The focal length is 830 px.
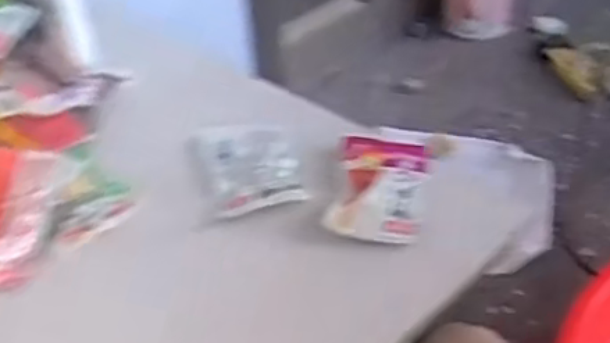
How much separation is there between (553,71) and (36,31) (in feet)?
4.097

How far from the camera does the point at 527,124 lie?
1.599m

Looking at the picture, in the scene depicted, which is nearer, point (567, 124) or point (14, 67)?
point (14, 67)

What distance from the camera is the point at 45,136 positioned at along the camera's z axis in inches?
31.27

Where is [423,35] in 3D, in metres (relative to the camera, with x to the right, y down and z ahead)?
(0.287, -0.331, 2.019)

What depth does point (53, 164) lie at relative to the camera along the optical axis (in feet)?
2.433

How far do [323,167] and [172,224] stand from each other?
0.140 m

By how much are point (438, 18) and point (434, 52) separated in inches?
8.36

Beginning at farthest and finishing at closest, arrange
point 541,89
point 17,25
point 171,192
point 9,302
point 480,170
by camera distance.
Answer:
point 541,89 > point 480,170 > point 17,25 > point 171,192 > point 9,302

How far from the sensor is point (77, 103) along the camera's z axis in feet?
2.652

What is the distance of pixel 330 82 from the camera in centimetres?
173.7

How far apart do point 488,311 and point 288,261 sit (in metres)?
0.639

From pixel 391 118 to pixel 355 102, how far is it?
0.081 metres

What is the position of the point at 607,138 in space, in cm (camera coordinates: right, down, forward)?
(56.2, -6.2, 151.1)

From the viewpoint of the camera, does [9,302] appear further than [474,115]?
No

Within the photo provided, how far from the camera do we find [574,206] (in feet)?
4.688

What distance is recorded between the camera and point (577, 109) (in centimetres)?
157.1

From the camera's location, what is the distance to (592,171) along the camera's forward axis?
1.495m

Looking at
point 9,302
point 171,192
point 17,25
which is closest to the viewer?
point 9,302

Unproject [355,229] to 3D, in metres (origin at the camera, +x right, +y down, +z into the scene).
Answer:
(0.041, 0.048, 0.679)

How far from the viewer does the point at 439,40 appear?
1.895 m

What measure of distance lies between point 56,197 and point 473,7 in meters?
1.535
